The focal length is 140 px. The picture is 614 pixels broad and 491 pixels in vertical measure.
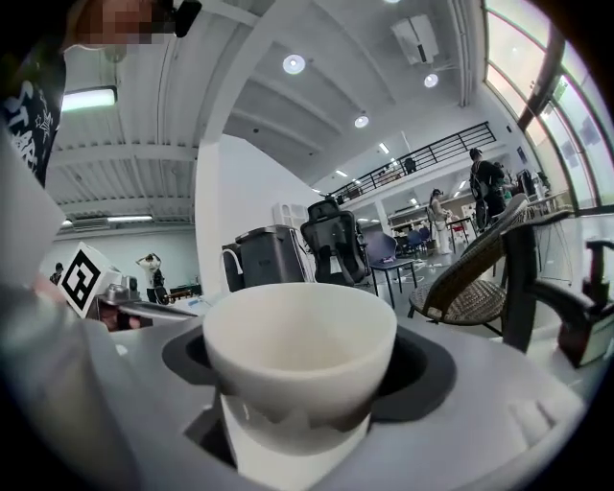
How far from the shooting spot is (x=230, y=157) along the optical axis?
8.320 ft

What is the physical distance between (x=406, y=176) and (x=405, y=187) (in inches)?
15.29

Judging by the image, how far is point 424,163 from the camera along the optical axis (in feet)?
13.301

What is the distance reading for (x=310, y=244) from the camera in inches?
55.67

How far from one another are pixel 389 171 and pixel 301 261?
6117 millimetres

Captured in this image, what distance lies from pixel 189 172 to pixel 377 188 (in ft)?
19.579

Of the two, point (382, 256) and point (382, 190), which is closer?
point (382, 256)

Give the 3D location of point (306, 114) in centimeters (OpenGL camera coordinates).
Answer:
(12.3, 509.6, -471.7)

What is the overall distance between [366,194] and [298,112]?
4.251m

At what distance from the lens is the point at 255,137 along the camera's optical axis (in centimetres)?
521.0

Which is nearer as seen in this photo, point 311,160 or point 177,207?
point 177,207

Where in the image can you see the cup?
[299,361]

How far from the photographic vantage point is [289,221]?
2.942 m

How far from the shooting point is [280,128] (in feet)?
16.572

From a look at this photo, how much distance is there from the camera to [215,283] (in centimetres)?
124.5

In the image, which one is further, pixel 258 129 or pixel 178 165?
pixel 258 129

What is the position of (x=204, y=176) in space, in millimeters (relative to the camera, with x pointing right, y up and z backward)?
(-1105, 729, -1368)

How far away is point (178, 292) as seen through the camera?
1.780 m
